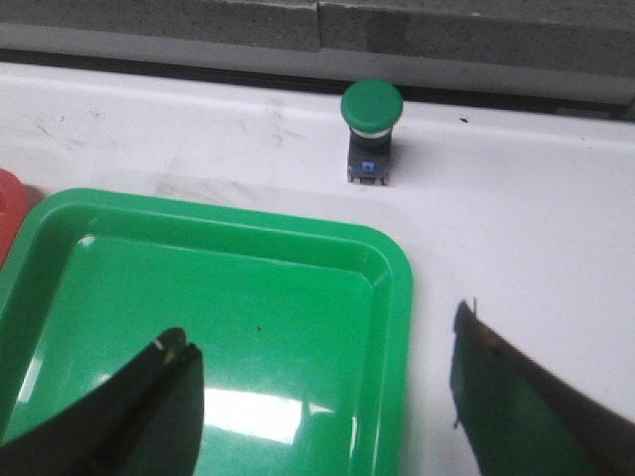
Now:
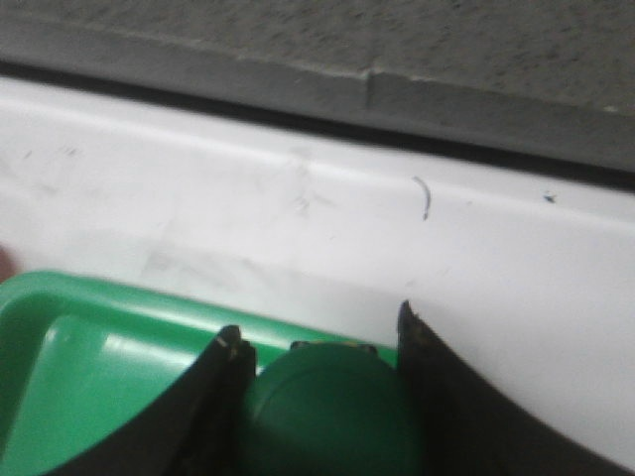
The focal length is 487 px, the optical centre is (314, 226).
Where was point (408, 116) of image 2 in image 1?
[348, 49]
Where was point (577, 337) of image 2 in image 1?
[497, 212]
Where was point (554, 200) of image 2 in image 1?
[467, 121]
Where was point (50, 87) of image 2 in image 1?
[77, 74]
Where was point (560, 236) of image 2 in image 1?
[477, 144]
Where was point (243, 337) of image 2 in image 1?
on the gripper
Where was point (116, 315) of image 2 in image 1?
[136, 214]
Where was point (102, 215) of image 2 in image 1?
[121, 157]
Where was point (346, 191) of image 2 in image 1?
[312, 127]
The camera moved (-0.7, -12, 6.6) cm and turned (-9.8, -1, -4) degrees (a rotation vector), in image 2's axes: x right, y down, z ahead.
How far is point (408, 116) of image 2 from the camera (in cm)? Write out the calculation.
Match in image 1: (348, 49)
Lens distortion: small
Without the rotation = (348, 49) rotated by (9.8, 1, 4) degrees = (376, -49)
Shift in y = -49 − 116 = -165 px
Pixels from centre = -49 − 226 = -275 px
Depth = (focal length × move down − pixels from centre × move ahead) ÷ shift = (487 × (-12) − (-275) × 6.6) ÷ (-165) = (-5844 − (-1815)) ÷ (-165) = -4029 ÷ (-165) = 24.4 cm
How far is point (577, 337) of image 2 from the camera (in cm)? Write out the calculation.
Match in image 1: (497, 212)
Lens distortion: small
Without the rotation = (497, 212) rotated by (9.8, 1, 4) degrees = (514, 141)
Shift in y = 141 − 337 = -196 px
Pixels from centre = 141 − 226 = -85 px
Depth = (focal length × move down − pixels from centre × move ahead) ÷ shift = (487 × (-12) − (-85) × 6.6) ÷ (-196) = (-5844 − (-561)) ÷ (-196) = -5283 ÷ (-196) = 27.0 cm
